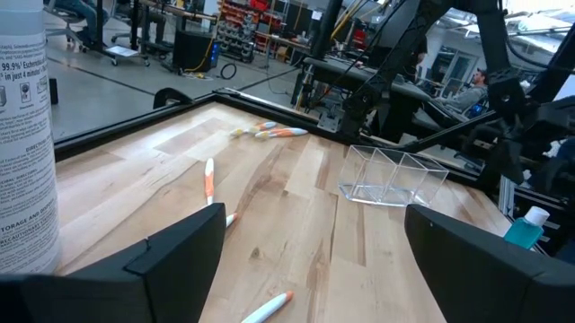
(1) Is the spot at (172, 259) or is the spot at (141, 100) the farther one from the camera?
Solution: Probably the spot at (141, 100).
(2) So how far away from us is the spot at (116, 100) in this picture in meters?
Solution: I'd estimate 2.08m.
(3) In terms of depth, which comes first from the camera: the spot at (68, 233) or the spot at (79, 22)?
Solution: The nearer one is the spot at (68, 233).
